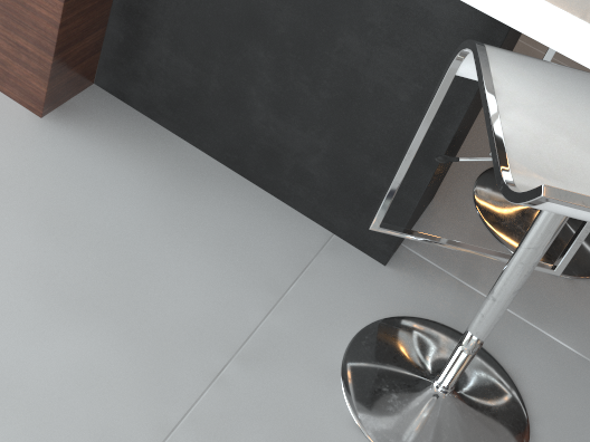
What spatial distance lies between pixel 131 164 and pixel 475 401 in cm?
80

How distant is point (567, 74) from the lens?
1.47m

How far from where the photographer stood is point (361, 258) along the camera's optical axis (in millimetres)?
2010

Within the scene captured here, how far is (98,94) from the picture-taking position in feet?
6.94

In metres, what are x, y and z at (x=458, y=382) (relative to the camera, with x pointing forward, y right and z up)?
(1.82, 0.29, -0.28)

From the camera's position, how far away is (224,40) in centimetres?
191

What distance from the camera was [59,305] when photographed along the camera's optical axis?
1701 millimetres

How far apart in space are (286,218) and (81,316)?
503mm

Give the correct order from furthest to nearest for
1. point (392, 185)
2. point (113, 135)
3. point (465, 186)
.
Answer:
1. point (465, 186)
2. point (113, 135)
3. point (392, 185)

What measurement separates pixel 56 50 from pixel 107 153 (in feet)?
0.77

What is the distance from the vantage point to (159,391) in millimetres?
1647

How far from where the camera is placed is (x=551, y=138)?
1.34 m

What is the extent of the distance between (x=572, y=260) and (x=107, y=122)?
1043 mm

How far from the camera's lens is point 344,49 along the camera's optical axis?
179cm

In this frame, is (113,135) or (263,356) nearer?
(263,356)

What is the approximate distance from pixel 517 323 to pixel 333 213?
42 cm

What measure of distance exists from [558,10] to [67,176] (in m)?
1.01

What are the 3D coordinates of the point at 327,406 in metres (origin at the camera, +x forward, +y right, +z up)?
(1.73, 0.05, -0.31)

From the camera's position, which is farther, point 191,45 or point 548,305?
point 548,305

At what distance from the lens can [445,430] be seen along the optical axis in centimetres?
175

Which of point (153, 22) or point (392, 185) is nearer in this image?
point (392, 185)

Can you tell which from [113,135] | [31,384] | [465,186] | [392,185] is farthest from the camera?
[465,186]

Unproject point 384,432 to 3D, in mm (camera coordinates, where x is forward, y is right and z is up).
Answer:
(1720, 149, -349)
